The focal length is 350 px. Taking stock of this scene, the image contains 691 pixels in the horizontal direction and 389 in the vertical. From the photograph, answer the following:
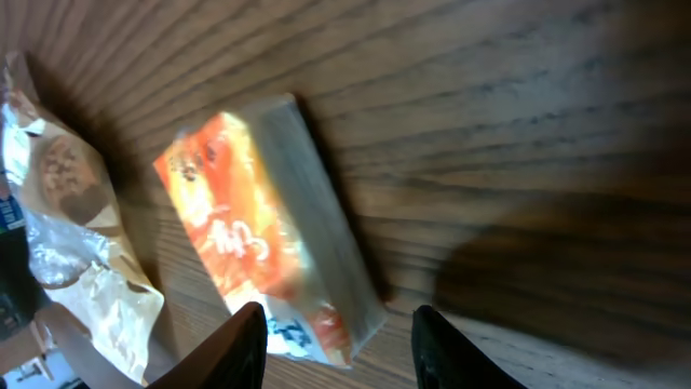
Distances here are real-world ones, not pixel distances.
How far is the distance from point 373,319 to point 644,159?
75 millimetres

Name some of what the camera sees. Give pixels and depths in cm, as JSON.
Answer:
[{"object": "orange packet", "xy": [260, 243], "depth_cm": 9.7}, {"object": "bag", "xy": [65, 238], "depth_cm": 22.5}]

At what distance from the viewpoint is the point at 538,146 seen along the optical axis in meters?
0.071

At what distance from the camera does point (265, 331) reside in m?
0.096

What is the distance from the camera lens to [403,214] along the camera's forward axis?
0.096m

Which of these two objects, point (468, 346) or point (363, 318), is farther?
point (363, 318)

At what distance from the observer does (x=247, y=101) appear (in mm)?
116

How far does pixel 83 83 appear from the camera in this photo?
0.611ft

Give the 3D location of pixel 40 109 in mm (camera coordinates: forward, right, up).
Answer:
(195, -170, 47)

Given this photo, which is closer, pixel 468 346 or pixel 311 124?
pixel 468 346

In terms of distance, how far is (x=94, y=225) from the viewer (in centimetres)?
17.5

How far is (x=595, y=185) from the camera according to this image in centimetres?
6.7

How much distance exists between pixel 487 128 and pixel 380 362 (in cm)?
9.1

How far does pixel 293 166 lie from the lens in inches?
3.69

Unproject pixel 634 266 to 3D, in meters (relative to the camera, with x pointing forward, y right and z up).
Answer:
(0.068, 0.057, -0.014)

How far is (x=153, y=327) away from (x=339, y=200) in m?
0.240

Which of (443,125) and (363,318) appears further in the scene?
(363,318)

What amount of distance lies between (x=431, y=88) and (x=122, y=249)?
0.620 ft
